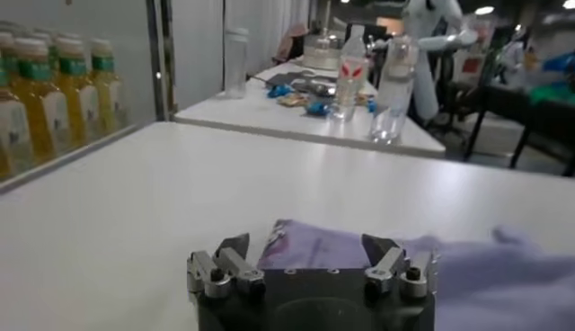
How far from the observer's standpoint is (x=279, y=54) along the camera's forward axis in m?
4.785

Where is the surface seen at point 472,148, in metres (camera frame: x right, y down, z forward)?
(1.867, -0.216, 2.981)

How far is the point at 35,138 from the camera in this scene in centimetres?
47.4

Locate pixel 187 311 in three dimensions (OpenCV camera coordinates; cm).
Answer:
(-6.9, 9.7, 20.3)

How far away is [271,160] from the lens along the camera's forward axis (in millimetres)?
462

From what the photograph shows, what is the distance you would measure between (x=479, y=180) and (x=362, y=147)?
0.700 ft

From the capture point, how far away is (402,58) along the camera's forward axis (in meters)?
0.572

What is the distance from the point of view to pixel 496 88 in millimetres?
2528

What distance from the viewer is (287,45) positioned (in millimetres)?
4735

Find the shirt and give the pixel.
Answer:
[360,247]

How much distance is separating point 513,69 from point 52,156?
6.264 meters

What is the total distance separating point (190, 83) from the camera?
230.9 cm

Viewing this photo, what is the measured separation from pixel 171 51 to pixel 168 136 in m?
0.258

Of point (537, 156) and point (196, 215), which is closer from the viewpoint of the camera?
point (196, 215)

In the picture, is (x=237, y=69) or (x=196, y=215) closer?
(x=196, y=215)

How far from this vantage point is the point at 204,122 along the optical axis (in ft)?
2.064

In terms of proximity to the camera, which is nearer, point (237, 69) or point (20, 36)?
point (20, 36)

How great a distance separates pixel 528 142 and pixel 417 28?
1743 mm
